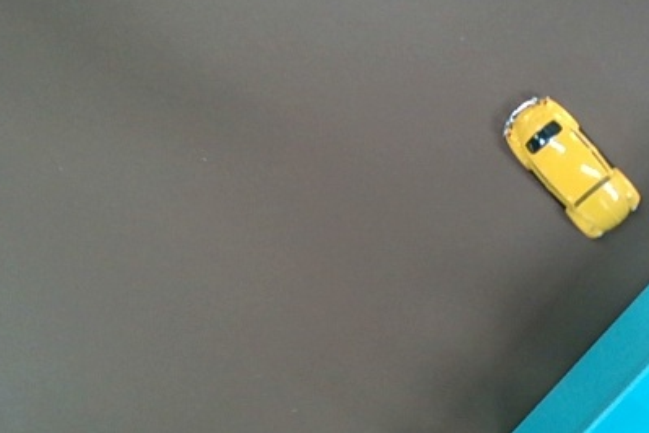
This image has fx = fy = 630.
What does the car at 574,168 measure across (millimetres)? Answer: Around 42 millimetres across.
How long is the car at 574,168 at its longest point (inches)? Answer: close to 4.2 inches
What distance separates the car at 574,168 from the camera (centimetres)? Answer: Around 42.5 centimetres.
